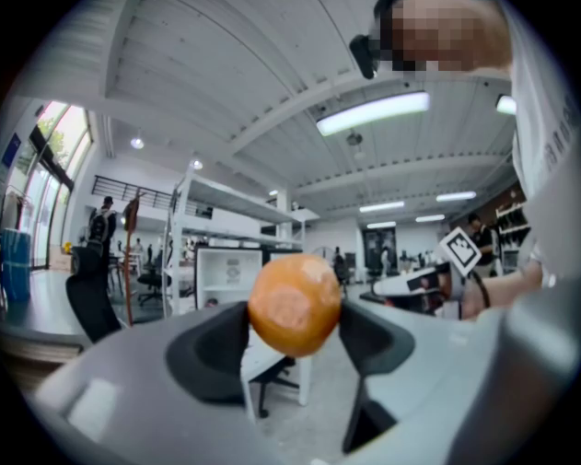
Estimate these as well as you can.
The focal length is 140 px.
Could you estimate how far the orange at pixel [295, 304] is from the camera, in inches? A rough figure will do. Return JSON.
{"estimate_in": 3}
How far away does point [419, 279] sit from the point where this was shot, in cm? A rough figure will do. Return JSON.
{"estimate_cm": 16}
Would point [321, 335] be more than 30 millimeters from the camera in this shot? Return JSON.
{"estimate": true}
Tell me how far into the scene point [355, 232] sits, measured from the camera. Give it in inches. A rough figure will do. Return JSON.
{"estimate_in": 191}
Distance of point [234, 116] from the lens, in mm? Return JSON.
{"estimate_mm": 1388}
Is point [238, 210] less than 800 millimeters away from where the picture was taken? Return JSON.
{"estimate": false}
